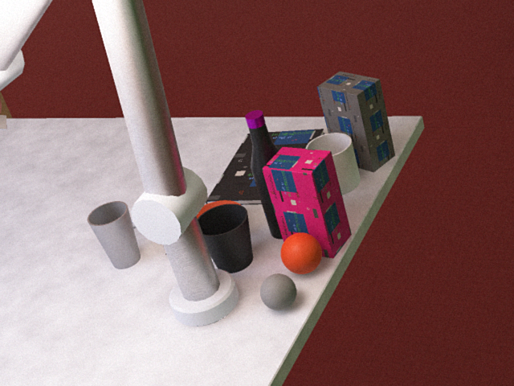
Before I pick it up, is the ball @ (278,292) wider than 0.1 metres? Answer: No.
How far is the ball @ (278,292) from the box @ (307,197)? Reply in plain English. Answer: About 0.16 metres.
